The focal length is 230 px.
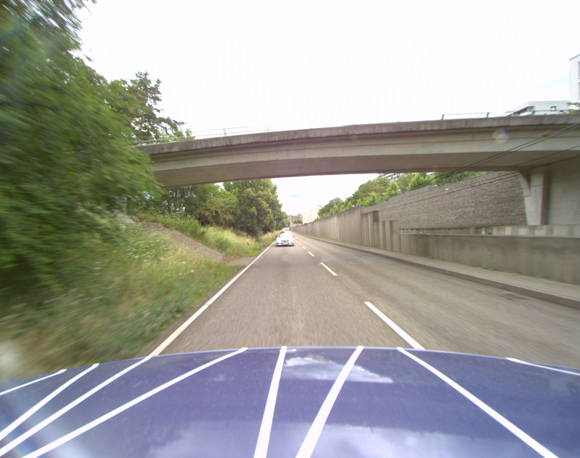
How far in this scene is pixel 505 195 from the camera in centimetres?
1657

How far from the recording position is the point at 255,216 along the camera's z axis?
2584 cm

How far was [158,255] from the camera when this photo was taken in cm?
762

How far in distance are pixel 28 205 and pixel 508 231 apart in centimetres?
2240

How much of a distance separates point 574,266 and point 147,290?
9.43 m

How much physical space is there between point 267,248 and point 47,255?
735 inches

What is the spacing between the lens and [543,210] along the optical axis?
1407cm

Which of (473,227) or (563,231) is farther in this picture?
(473,227)

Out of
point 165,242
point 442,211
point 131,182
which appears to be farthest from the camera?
point 442,211

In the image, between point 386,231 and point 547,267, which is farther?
point 386,231

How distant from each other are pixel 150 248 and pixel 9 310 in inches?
196

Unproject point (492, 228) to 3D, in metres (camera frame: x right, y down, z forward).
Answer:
(14.75, -0.04, 16.86)

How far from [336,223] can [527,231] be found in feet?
52.2

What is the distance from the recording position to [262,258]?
14.1m

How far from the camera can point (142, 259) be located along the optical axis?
7412 mm

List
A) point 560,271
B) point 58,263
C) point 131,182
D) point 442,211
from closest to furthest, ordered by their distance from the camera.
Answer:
point 58,263
point 131,182
point 560,271
point 442,211

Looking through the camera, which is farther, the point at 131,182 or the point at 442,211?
the point at 442,211

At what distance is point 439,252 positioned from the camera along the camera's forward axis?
9.07m

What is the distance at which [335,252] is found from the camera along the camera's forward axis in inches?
652

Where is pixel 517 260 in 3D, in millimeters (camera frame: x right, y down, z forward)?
(5926, 833, 6008)

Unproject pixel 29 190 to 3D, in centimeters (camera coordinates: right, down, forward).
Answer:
(-435, -64, 365)

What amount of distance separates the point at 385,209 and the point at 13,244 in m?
38.3

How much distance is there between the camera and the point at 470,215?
19.5m
